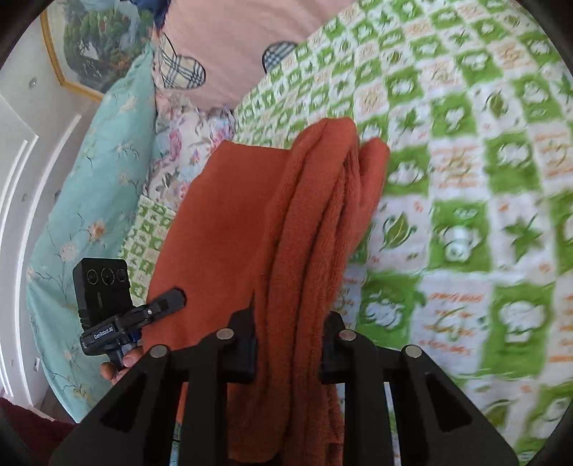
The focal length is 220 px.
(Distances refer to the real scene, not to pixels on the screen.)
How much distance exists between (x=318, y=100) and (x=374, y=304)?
0.851 feet

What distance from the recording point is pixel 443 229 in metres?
0.103

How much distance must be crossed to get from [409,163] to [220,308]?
0.164 m

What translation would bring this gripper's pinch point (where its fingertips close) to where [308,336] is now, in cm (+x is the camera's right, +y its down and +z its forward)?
(0.8, 0.1, -5.3)

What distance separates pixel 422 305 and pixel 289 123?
294mm

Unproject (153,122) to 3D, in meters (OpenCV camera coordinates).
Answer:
(-0.419, -0.367, 0.552)

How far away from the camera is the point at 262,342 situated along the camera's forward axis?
79 mm

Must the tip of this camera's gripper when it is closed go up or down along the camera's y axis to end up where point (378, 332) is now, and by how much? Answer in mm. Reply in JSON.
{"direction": "down", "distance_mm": 20}

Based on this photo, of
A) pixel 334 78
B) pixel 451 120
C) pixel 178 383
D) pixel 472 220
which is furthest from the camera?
pixel 334 78

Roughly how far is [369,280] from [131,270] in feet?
2.049

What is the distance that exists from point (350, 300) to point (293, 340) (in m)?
0.070

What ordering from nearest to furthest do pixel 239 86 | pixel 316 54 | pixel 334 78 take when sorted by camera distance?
pixel 334 78, pixel 316 54, pixel 239 86

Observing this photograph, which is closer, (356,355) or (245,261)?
(356,355)

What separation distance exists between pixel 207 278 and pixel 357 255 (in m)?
0.109

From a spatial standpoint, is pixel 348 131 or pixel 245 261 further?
pixel 245 261

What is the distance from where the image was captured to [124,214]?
0.540 meters

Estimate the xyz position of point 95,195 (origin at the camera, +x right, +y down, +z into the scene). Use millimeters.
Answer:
(-534, -116, 449)

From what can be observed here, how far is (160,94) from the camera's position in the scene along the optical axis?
527 mm

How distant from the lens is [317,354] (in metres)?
0.073

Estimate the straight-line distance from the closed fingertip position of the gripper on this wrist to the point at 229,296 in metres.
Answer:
0.035

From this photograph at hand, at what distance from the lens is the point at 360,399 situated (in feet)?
0.153

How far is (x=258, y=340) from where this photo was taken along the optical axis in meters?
0.079

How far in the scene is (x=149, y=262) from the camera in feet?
1.754

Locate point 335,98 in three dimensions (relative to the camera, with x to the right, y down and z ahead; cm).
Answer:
(6.2, -16.7, 22.5)

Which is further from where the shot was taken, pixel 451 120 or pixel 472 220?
pixel 451 120

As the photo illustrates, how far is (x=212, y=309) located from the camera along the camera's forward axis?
0.137 meters

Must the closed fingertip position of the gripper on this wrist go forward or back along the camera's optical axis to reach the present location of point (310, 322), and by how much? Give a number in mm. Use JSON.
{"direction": "back", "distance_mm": 52}
